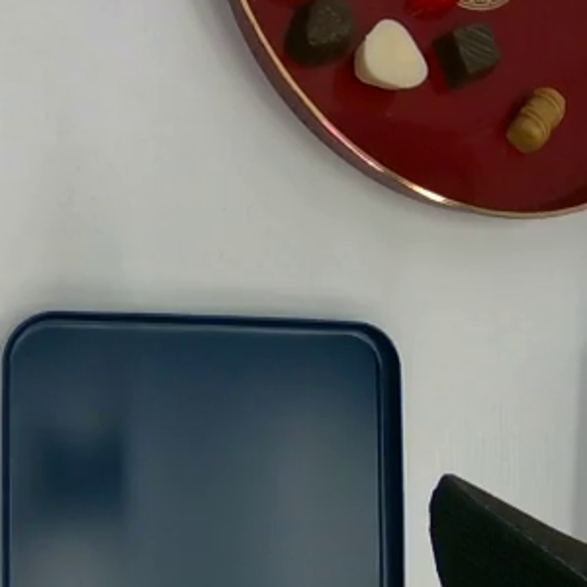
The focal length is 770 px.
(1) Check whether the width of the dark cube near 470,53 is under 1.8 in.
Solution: yes
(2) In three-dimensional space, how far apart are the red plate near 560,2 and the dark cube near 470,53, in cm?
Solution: 8.6 cm
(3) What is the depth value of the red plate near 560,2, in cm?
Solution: 41.4 cm
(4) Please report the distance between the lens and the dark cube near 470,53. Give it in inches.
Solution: 14.8 in
